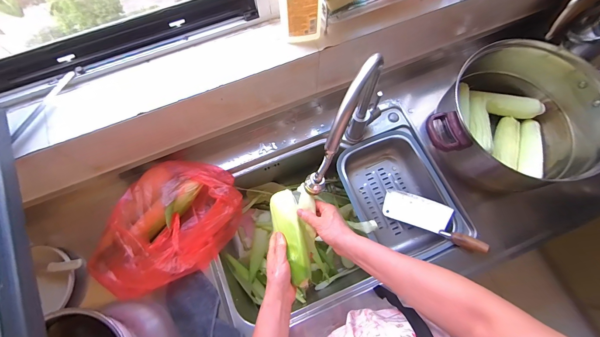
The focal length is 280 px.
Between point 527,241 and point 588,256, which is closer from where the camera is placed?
point 588,256

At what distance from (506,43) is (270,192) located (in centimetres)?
70.9

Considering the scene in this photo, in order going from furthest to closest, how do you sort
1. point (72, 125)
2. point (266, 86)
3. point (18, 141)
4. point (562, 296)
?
point (562, 296) > point (266, 86) > point (72, 125) > point (18, 141)

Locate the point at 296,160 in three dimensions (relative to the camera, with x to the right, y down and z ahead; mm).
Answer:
(-12, -26, 940)

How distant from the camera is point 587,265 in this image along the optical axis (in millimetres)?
1111

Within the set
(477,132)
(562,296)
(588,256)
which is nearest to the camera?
(477,132)

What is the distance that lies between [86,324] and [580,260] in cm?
167.4

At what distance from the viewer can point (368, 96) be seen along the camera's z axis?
0.62 meters

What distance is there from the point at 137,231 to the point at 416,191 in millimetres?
747

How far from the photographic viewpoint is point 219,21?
25.92 inches

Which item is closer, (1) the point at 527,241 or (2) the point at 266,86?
(2) the point at 266,86

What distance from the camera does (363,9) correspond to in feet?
2.07

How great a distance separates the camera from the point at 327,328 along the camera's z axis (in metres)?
0.67

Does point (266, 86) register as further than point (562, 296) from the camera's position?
No

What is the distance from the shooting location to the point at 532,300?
1270 millimetres

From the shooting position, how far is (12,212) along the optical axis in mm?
467

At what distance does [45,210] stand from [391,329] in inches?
36.80

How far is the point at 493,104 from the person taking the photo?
76.0 centimetres

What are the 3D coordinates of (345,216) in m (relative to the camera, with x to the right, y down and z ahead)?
(0.144, 0.154, 0.896)

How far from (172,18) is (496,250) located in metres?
1.66

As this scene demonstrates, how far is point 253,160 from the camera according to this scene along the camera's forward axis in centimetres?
78.7

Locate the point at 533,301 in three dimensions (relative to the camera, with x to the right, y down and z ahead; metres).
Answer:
(1.051, 0.599, 1.268)

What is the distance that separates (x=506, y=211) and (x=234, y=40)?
1.38 meters
